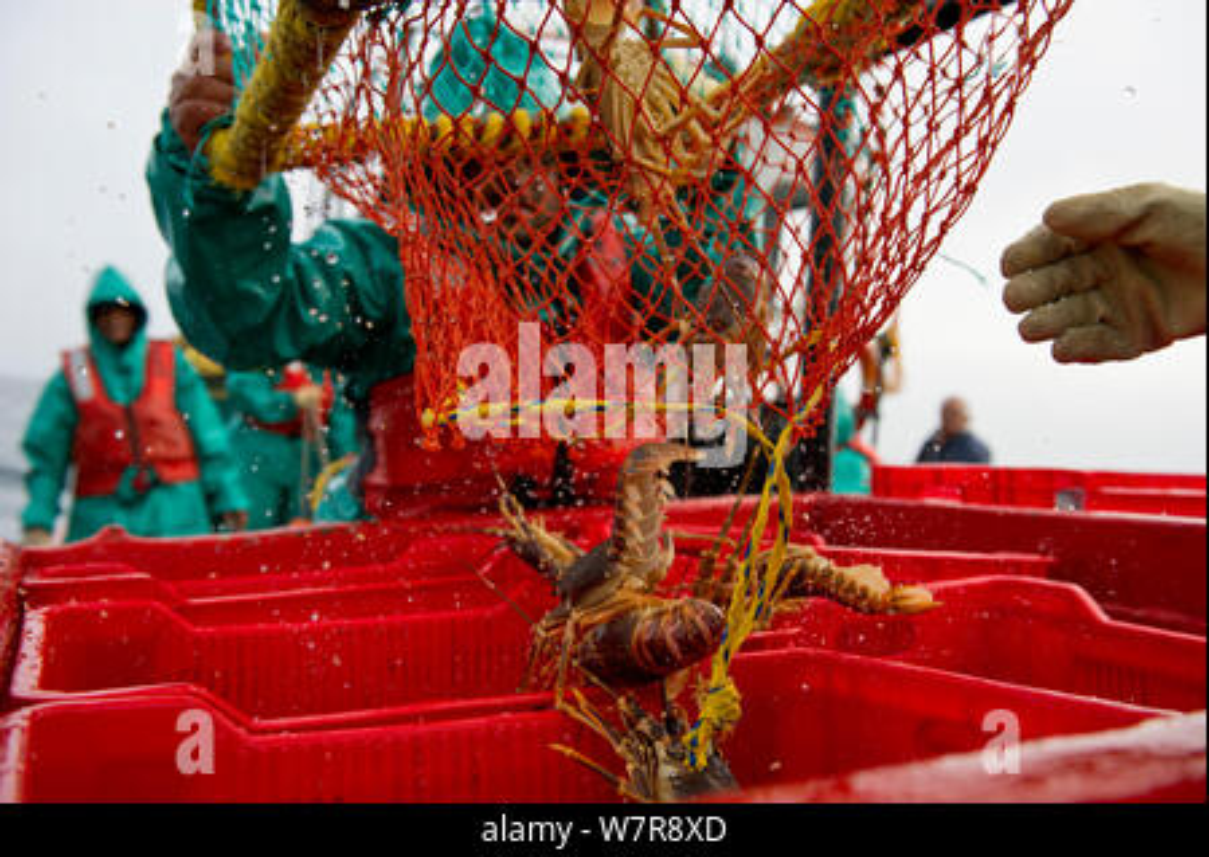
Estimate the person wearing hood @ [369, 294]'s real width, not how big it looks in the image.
52.7 centimeters.

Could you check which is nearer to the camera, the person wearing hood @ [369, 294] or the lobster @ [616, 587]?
The lobster.

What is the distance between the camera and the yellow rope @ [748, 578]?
73.4 centimeters.

